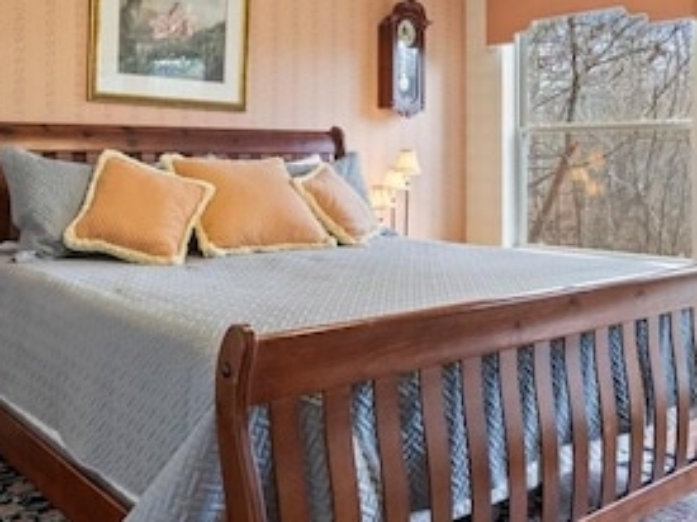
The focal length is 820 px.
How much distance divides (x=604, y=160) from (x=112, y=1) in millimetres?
2821

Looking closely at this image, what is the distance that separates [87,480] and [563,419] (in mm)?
1188

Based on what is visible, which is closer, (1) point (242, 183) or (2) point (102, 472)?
(2) point (102, 472)

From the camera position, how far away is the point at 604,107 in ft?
15.3

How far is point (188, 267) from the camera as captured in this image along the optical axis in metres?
2.85

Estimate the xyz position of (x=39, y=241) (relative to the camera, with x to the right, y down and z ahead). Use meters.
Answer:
(-1.13, -0.08, 2.98)

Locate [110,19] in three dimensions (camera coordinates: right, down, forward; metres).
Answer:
(-1.08, -1.10, 3.59)

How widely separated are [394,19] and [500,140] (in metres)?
1.03

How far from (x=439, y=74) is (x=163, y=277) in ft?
9.66

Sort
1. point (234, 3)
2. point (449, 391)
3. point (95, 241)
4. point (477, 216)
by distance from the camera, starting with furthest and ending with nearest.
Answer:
point (477, 216) > point (234, 3) > point (95, 241) > point (449, 391)

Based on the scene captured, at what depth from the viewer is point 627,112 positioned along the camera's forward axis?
455 cm

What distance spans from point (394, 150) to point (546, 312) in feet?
9.76

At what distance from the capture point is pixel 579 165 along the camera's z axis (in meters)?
4.82

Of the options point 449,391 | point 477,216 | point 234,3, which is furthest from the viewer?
point 477,216

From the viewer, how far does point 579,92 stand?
4766 millimetres

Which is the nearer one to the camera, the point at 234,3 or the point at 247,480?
the point at 247,480

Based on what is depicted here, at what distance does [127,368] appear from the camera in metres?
1.95

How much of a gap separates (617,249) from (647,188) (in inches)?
15.5

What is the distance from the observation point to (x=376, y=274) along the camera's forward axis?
2.69m

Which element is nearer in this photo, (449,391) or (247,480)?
(247,480)

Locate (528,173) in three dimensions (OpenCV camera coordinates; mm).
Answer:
(1106, -549, 5052)

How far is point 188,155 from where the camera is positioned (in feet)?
12.4

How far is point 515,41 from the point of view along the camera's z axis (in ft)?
16.0
